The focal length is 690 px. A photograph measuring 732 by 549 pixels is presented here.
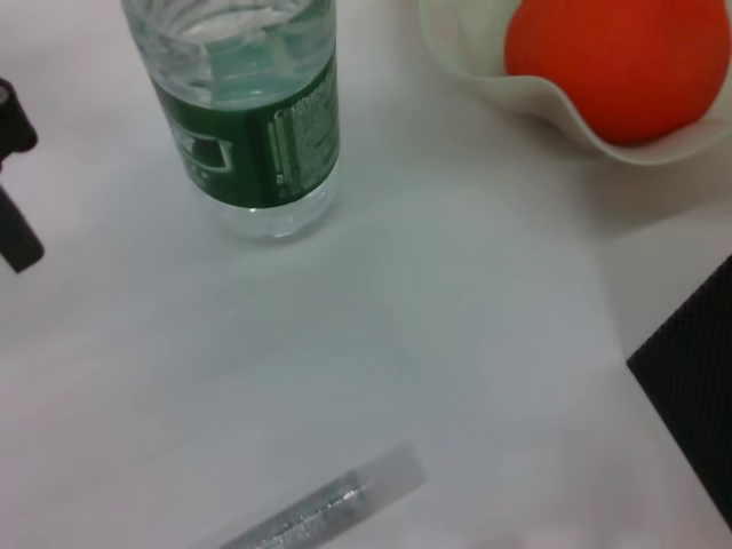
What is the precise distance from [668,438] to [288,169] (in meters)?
0.158

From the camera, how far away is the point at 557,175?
0.954 ft

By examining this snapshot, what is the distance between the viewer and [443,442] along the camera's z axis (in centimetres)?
23.7

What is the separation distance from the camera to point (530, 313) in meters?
0.260

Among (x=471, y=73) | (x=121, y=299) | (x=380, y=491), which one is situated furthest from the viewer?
(x=471, y=73)

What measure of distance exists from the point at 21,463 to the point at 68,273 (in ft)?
0.235

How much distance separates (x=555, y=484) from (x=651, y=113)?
0.447 ft

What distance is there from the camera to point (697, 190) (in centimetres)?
28.8

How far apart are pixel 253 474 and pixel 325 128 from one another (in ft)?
0.385

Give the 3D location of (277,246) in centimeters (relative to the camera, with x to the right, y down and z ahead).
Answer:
(-3.8, -1.2, 27.3)

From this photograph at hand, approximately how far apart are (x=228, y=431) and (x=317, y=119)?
10.9 centimetres

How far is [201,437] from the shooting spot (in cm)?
23.7

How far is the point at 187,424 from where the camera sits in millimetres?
238

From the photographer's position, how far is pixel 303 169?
23.7 cm

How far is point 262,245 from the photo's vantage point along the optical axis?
0.273 m

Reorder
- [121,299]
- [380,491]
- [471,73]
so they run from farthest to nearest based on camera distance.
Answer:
[471,73] > [121,299] > [380,491]

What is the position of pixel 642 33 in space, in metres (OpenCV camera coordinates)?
(0.092, -0.083, 0.240)

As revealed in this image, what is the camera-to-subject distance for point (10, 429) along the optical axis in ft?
0.778

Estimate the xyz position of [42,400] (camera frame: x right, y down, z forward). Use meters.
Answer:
(-0.114, 0.043, 0.242)

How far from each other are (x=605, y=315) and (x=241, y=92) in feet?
0.508

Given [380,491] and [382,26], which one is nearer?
[380,491]

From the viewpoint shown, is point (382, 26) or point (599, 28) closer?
point (599, 28)
